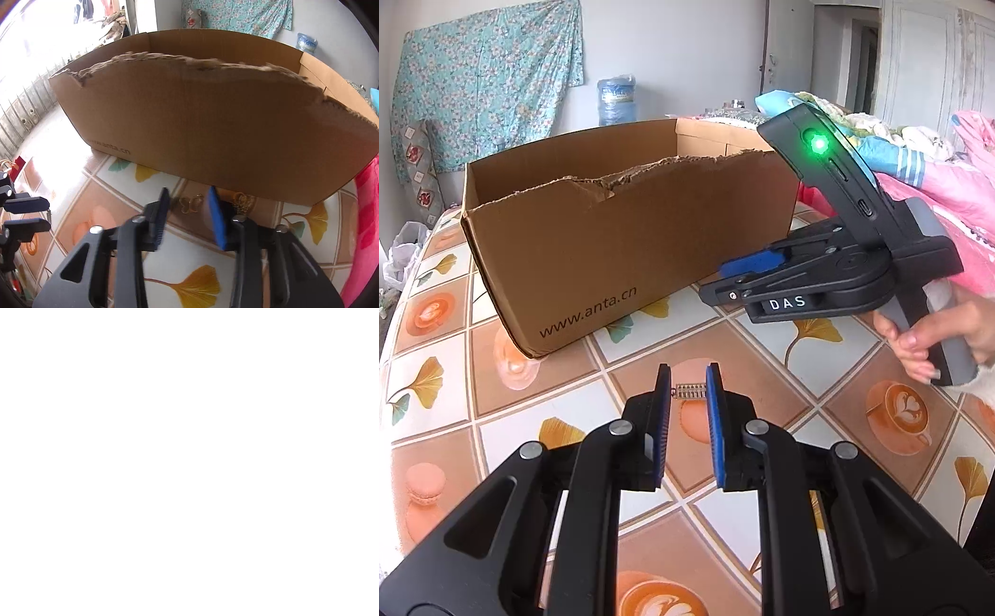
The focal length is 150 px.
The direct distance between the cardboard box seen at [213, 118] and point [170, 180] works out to 0.09 meters.
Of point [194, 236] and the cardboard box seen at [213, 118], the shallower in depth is the cardboard box seen at [213, 118].
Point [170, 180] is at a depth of 0.15 meters.
